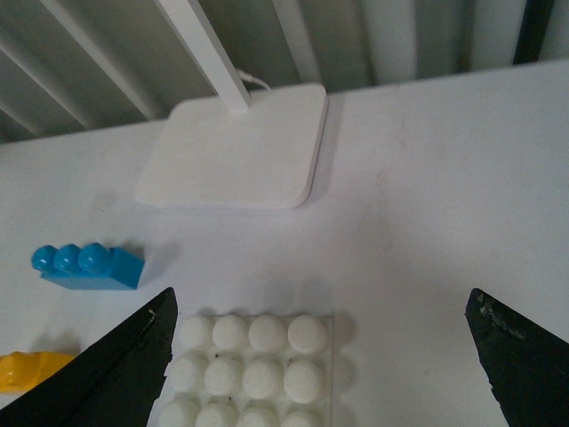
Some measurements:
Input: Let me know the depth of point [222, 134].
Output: Around 17.0 in.
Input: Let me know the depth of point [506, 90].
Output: Around 13.2 in.
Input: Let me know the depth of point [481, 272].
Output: Around 10.3 in.
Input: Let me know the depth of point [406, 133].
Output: Around 13.9 in.
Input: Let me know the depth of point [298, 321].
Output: Around 10.5 in.
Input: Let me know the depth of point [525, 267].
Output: Around 9.9 in.
